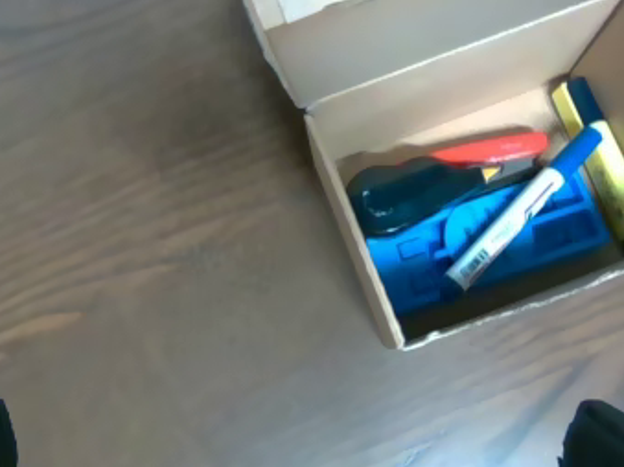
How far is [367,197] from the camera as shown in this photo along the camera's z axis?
372 mm

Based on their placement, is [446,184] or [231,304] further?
[231,304]

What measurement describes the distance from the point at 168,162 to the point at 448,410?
0.254 m

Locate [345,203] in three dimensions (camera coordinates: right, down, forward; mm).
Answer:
(17, -16, 308)

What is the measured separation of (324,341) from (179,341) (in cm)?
9.8

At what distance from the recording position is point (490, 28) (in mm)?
329

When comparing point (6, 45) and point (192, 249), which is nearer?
point (192, 249)

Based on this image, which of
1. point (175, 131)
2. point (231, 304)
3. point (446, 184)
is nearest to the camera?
point (446, 184)

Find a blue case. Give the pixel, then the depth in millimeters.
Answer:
(514, 252), 373 millimeters

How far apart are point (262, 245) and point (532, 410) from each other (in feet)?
0.664

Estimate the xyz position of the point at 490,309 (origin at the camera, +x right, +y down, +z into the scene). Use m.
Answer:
(0.113, 0.048, 0.386)

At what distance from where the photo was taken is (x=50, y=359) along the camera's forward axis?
40.3 centimetres

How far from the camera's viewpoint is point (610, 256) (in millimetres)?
388

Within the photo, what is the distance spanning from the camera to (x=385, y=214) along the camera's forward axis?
1.212ft

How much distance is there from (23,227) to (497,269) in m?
0.328

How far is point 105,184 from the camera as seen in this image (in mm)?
426

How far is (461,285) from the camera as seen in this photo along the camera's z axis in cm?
37.2

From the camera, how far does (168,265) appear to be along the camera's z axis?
412 mm
